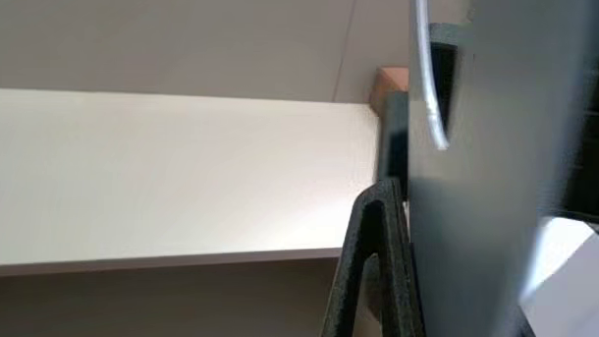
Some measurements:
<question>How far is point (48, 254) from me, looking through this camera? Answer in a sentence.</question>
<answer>That's 793 millimetres.</answer>
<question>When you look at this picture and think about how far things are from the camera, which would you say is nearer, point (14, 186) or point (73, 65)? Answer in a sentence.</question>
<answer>Point (14, 186) sits closer.</answer>
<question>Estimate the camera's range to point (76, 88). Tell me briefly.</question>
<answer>Estimated at 1138 millimetres.</answer>
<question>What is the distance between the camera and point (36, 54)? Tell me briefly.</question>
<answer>1094 millimetres or so.</answer>
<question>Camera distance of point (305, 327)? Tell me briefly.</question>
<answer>Approximately 1205 millimetres.</answer>
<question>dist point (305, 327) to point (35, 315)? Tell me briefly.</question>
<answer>~476 millimetres</answer>
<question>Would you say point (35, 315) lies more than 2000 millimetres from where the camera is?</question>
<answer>nope</answer>
